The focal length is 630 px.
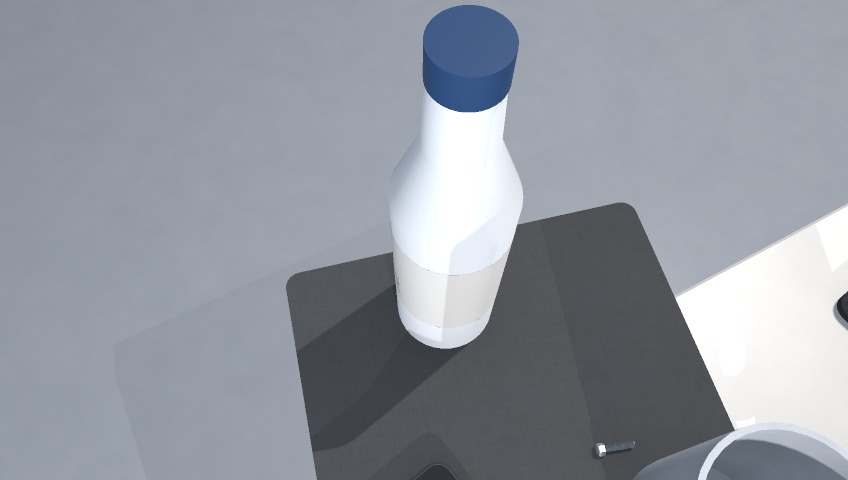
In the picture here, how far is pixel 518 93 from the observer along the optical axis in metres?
1.24

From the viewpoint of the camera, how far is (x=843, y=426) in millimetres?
371

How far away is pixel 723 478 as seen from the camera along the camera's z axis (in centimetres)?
35.4

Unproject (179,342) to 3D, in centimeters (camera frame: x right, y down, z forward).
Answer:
(-39.3, 16.5, 101.4)

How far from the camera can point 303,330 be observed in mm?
395

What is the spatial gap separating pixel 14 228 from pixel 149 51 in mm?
436

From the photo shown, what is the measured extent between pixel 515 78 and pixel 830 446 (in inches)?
42.39

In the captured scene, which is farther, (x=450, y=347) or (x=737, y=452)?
(x=450, y=347)

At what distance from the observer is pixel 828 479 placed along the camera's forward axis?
0.916 feet

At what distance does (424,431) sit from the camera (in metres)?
0.37

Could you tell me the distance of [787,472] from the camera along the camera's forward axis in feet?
0.99

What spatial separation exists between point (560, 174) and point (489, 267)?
2.972ft

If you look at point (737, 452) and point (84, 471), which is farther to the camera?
point (84, 471)

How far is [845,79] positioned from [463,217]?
1344 mm

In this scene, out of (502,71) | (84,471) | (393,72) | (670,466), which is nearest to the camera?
(502,71)

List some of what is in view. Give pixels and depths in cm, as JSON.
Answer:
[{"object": "bottle", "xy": [457, 181], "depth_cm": 24.0}]

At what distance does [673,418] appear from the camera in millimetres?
372

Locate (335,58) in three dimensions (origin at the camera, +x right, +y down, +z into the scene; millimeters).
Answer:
(-180, -368, 1280)
